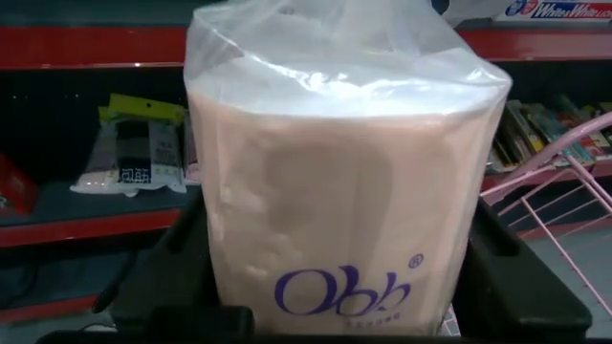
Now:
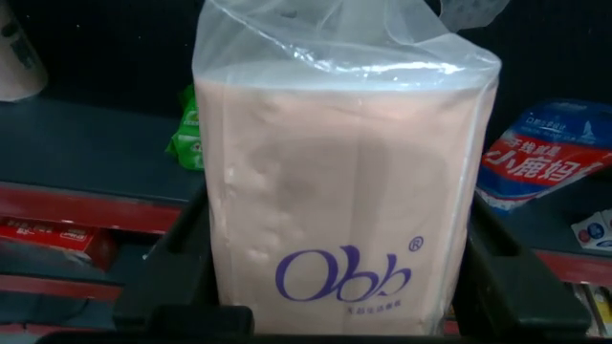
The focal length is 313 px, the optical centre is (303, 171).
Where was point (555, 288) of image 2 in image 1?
on the gripper
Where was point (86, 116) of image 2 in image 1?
out of view
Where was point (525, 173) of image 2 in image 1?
out of view
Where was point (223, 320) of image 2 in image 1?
on the gripper
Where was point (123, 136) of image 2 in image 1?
out of view
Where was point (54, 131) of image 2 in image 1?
out of view
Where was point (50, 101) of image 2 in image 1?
out of view
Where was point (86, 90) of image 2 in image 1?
out of view
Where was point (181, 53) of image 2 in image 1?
out of view
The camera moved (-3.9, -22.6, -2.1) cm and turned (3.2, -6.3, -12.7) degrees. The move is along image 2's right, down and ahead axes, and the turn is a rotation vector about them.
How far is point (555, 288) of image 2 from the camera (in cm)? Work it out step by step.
Same point in image 1: it moves with the camera, so can't triangulate
Depth by eye ≈ 7.1 cm
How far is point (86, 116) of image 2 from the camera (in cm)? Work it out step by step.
Same point in image 1: out of view, so can't triangulate
Depth by eye ≈ 43.2 cm
